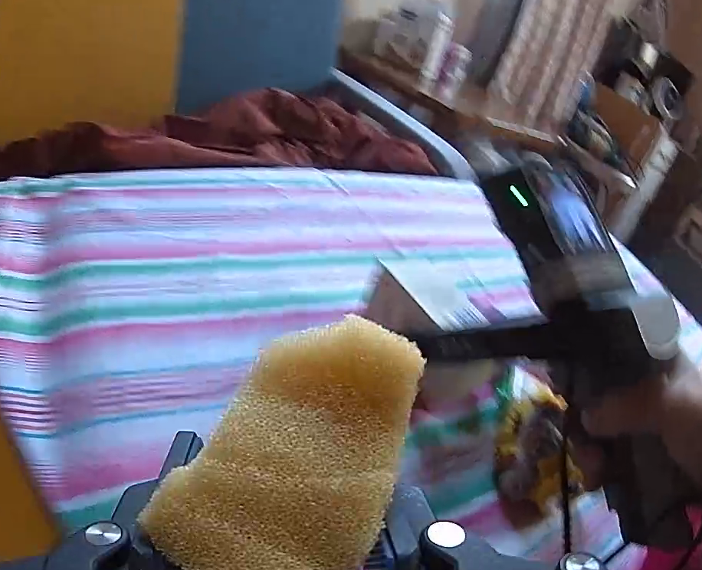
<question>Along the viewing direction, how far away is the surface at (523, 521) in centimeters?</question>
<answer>25</answer>
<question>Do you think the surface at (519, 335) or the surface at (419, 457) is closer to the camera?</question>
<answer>surface at (519, 335)</answer>
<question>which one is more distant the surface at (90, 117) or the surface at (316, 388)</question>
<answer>surface at (90, 117)</answer>
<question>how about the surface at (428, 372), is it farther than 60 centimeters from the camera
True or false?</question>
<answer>false</answer>
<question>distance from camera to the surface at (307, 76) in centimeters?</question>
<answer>101</answer>
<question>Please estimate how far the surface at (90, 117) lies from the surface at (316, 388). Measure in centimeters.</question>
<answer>93</answer>
